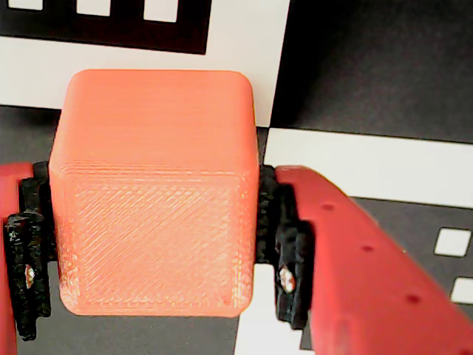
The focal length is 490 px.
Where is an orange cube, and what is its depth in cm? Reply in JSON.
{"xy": [168, 248], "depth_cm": 5.1}
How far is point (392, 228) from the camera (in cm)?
6.7
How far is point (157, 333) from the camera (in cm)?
7.3
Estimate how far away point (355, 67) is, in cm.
5.8
